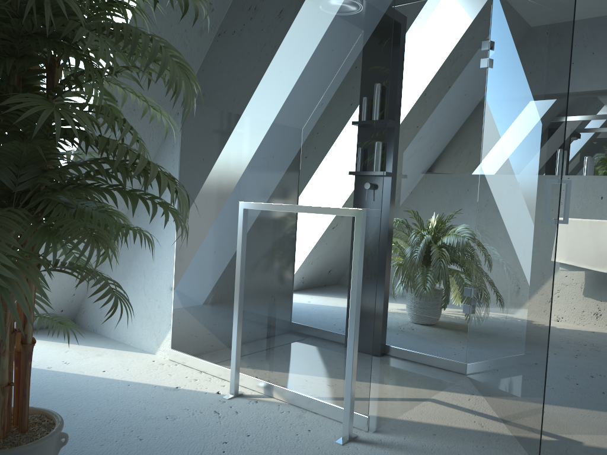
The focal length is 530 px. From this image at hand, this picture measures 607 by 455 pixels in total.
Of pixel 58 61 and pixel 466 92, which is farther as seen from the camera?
pixel 466 92

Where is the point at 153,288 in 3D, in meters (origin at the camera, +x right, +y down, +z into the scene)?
(-0.82, 0.33, 2.88)

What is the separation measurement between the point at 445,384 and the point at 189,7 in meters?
2.19

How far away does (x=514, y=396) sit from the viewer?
6.84ft

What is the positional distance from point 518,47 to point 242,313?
1673 millimetres

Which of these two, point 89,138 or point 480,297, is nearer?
point 89,138

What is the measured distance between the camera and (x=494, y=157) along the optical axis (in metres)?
2.54

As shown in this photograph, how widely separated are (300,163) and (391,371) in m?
1.29

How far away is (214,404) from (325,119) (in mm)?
1282

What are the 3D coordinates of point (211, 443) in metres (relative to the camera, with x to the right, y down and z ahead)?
(-0.33, 0.77, 1.87)

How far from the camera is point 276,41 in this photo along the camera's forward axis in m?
2.33

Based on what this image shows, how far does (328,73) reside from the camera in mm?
2152

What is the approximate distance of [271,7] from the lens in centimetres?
234

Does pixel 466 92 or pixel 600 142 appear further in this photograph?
pixel 600 142

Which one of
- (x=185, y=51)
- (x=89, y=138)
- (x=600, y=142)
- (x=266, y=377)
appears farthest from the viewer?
(x=600, y=142)

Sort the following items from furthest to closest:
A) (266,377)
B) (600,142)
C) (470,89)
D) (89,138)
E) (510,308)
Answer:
(600,142) → (470,89) → (266,377) → (510,308) → (89,138)

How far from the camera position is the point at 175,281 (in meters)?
2.76

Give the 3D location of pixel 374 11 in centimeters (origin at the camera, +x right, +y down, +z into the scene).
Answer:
(27, -83, 201)

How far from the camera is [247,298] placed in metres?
2.44

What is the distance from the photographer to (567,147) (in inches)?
176

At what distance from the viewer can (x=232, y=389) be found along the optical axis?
7.60 ft

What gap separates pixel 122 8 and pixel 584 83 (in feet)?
13.3

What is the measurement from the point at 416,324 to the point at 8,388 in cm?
220
